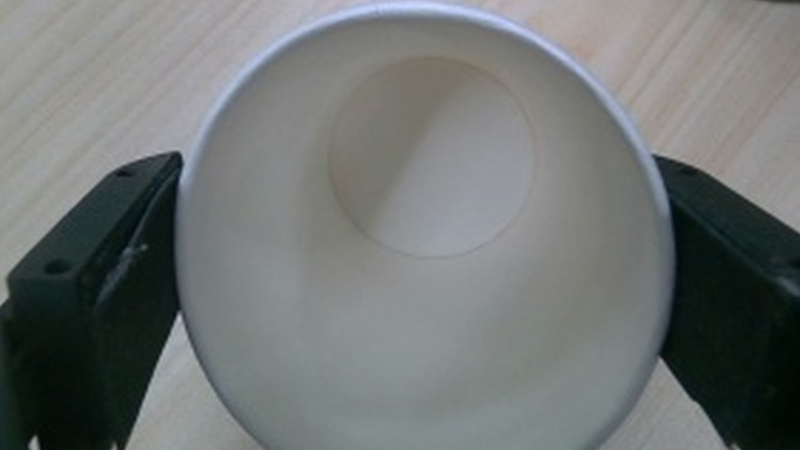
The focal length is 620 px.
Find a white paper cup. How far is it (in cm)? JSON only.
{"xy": [425, 249], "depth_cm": 12.5}
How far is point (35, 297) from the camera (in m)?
0.065
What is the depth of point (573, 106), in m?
0.089
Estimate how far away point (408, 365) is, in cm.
9.7
